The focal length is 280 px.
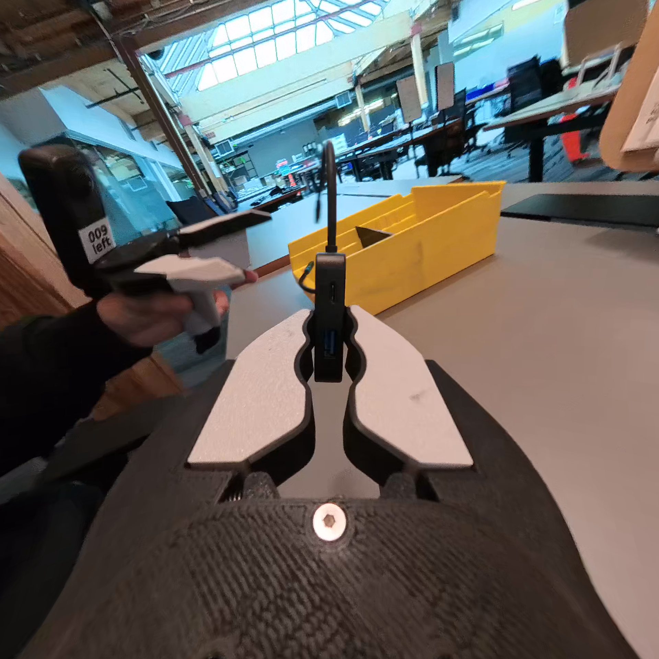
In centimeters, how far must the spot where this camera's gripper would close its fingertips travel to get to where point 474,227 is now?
34.7

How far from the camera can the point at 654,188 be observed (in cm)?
42.8

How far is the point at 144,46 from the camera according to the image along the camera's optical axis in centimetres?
367.3

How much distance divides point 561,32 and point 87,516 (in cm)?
713.1

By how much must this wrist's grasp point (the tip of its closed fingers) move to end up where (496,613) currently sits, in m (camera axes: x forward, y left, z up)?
(-0.104, -0.024, -0.049)

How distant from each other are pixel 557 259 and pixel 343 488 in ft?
1.284

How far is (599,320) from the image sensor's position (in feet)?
0.863

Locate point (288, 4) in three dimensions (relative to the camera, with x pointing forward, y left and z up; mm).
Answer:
(4804, 707, 5645)

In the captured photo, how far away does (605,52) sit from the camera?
1.274 metres

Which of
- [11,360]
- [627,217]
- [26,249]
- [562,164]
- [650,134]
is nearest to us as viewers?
[11,360]

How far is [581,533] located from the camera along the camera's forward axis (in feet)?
0.498

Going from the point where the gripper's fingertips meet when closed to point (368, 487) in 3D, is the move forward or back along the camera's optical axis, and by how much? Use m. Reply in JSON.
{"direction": "forward", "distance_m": 0.066}

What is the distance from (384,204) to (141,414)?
57.1 centimetres

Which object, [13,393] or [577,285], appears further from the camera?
[577,285]

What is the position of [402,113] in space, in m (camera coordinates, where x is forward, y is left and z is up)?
(2.432, -0.645, 1.904)

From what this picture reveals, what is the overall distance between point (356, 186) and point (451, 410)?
1550 millimetres

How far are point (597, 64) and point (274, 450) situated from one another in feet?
9.436

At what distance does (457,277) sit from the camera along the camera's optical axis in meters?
0.412

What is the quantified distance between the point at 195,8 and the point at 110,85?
84.80 inches

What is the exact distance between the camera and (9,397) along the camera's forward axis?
0.849 ft

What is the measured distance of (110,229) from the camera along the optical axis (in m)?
0.253

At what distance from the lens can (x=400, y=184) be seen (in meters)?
1.051

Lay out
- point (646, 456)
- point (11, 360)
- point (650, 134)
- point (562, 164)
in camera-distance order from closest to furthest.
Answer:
point (646, 456) → point (11, 360) → point (650, 134) → point (562, 164)

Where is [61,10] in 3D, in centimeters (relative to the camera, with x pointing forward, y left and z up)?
(319.0, 309.5, 367.7)

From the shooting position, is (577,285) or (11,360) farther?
(577,285)

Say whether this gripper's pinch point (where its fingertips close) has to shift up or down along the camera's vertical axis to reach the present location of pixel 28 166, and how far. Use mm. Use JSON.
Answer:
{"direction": "up", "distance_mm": 103}

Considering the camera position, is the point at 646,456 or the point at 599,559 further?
the point at 646,456
